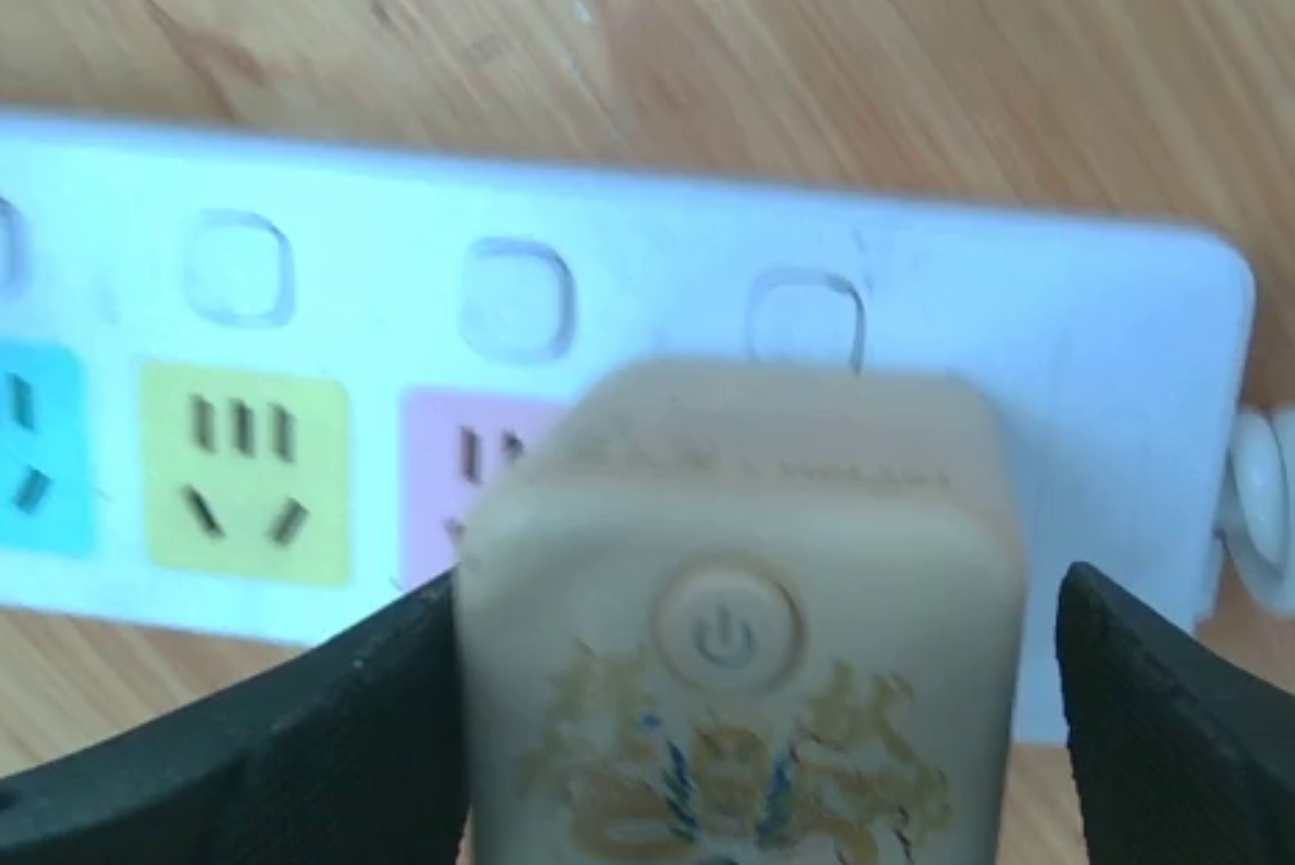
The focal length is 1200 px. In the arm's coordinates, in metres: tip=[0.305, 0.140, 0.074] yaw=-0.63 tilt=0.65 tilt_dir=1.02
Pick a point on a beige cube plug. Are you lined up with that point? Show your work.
Beige cube plug: at (740, 554)
Spot straight below the gripper: (775, 587)
Error right in the image ≈ 0.000 m
Error up in the image ≈ 0.015 m
Image right, in the arm's axes = (cos(yaw), sin(yaw)) = (cos(-0.63), sin(-0.63)) = (0.808, -0.589)
Image up, in the arm's axes = (-sin(yaw), cos(yaw)) = (0.589, 0.808)
Move = error right × image right + error up × image up = 0.000 × (0.808, -0.589) + 0.015 × (0.589, 0.808) = (0.009, 0.012) m
Goal = tip + move = (0.305, 0.140) + (0.009, 0.012) = (0.314, 0.152) m
Distance to move = √(0.009² + 0.012²) = 0.015 m
Lined up (within 0.02 m)? 0.015 < 0.02, so yes
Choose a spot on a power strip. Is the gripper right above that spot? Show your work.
Power strip: at (109, 368)
Spot straight below the gripper: (775, 587)
Error right in the image ≈ -0.103 m
Error up in the image ≈ 0.021 m
Image right, in the arm's axes = (cos(yaw), sin(yaw)) = (cos(-0.63), sin(-0.63)) = (0.808, -0.589)
Image up, in the arm's axes = (-sin(yaw), cos(yaw)) = (0.589, 0.808)
Move = error right × image right + error up × image up = -0.103 × (0.808, -0.589) + 0.021 × (0.589, 0.808) = (-0.071, 0.078) m
Goal = tip + move = (0.305, 0.140) + (-0.071, 0.078) = (0.234, 0.218) m
Distance to move = √((-0.071)² + 0.078²) = 0.105 m
Lined up (within 0.02 m)? 0.105 ≥ 0.02, so no
